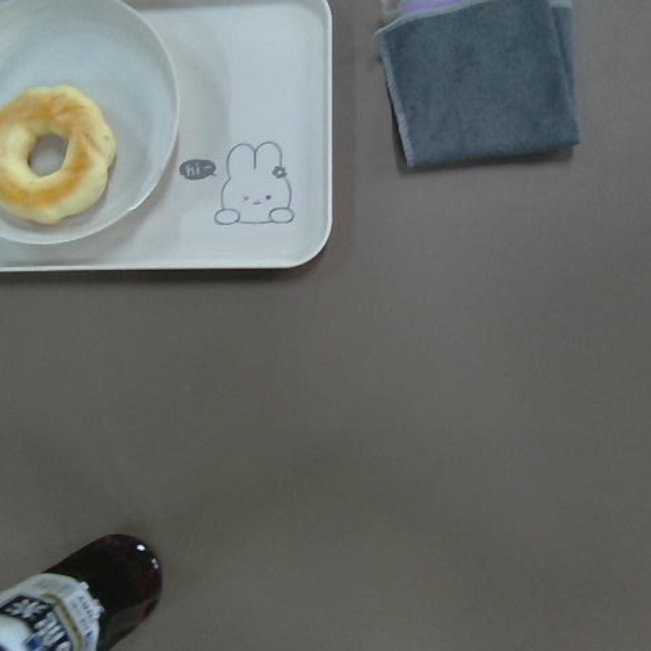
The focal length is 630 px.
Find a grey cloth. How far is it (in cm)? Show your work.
Pixel: (479, 71)
Opposite edges: (390, 89), (573, 68)
Apparent size = sqrt((573 - 390)**2 + (89 - 68)**2) = 184 px
Actual size ~ 13.0 cm
Depth = focal length * actual size / apparent size = 630 * 13.0 / 184 = 44.5 cm
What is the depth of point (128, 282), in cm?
47.6
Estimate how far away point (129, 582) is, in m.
0.406
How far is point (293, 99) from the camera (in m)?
0.474
